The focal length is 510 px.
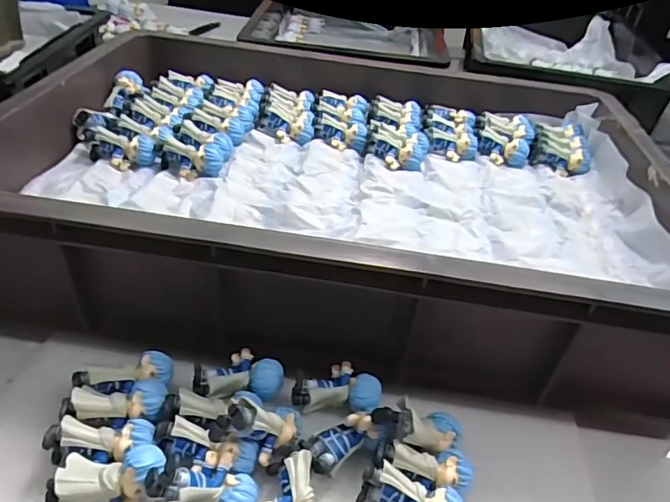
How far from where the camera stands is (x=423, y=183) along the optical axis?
520 mm

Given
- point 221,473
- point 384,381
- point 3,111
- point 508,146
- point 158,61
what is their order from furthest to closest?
point 158,61, point 508,146, point 3,111, point 384,381, point 221,473

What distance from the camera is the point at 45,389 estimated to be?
354mm

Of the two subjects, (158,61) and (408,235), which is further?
(158,61)

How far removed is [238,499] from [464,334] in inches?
7.50

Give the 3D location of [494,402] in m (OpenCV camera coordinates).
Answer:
(0.122, 0.117, 0.388)

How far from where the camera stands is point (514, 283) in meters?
0.322

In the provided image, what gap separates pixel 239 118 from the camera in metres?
0.557

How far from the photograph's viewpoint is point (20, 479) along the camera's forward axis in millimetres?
306

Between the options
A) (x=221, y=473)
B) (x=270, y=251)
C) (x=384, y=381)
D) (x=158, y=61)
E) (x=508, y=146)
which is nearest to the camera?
(x=221, y=473)

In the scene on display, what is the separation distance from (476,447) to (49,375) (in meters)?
0.309

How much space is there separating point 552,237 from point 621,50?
809 mm

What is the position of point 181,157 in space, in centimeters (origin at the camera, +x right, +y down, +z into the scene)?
(-14.6, -8.9, 49.0)

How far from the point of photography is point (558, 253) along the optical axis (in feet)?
1.459

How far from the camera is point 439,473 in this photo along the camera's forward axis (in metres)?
0.312

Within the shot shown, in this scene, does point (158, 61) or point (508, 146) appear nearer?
point (508, 146)

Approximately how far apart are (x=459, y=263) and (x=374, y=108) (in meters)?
0.338

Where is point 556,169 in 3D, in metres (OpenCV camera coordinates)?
(0.248, -0.090, 0.578)

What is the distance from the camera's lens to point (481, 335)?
372 millimetres

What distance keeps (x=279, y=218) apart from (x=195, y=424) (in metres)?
0.189

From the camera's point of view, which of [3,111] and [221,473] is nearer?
[221,473]

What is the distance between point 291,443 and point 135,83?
0.442 meters

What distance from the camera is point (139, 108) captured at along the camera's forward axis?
21.11 inches
